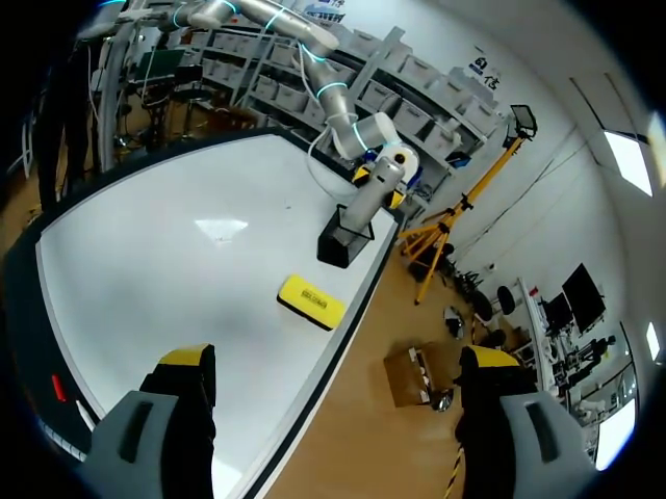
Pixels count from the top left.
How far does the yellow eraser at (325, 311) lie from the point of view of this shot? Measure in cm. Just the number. 35.1
